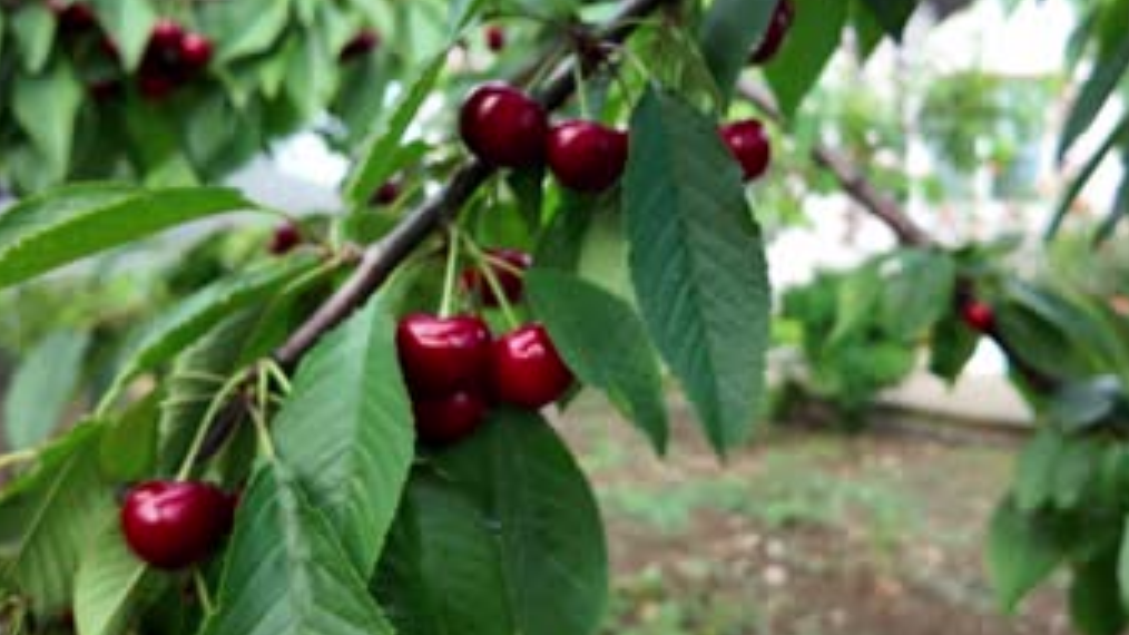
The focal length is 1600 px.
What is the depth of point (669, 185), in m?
0.34
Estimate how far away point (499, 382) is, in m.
0.36
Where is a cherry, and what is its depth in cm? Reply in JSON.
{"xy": [175, 523], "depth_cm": 32.5}
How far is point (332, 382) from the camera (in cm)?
32.2
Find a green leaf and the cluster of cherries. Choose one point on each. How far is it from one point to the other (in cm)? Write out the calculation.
Green leaf: pixel (696, 265), depth ≈ 32.9 cm
Cluster of cherries: pixel (479, 359), depth ≈ 34.6 cm
Difference across the image ≈ 5.0 cm
Depth difference = 34.6 - 32.9 = 1.7 cm
Straight-line distance = √(difference across the image² + depth difference²) = √(5.0² + 1.7²) = 5.3 cm
